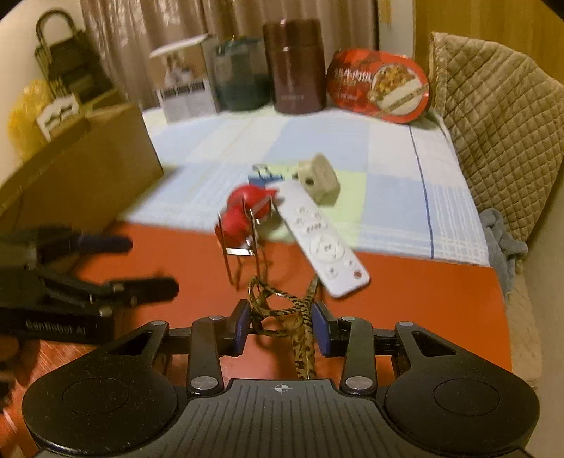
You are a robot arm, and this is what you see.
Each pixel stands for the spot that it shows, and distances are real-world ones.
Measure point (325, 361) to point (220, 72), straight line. 54.5 cm
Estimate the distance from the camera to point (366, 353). 7.1 cm
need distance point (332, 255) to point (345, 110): 37.1 cm
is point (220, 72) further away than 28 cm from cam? Yes
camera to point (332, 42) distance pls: 100.3 cm
